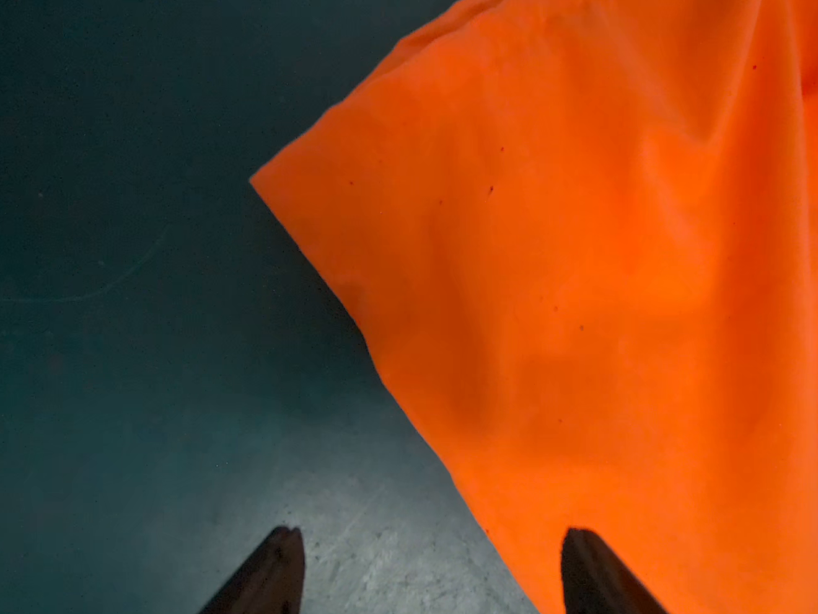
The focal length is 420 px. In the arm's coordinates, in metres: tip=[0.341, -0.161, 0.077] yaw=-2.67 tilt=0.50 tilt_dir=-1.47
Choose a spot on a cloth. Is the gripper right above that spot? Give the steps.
Cloth: pixel (683, 281)
Where the gripper would land: (401, 460)
Error right in the image ~ 0.106 m
Error up in the image ~ 0.065 m
Image right, in the arm's axes = (cos(yaw), sin(yaw)) = (cos(-2.67), sin(-2.67)) = (-0.891, -0.454)
Image up, in the arm's axes = (-sin(yaw), cos(yaw)) = (0.454, -0.891)
Move = error right * image right + error up * image up = 0.106 * (-0.891, -0.454) + 0.065 * (0.454, -0.891) = (-0.065, -0.106) m
New position = tip + move = (0.341, -0.161) + (-0.065, -0.106) = (0.276, -0.267) m
Distance to move = sqrt((-0.065)**2 + (-0.106)**2) = 0.124 m
Lined up (within 0.02 m)? 0.124 >= 0.02, so no
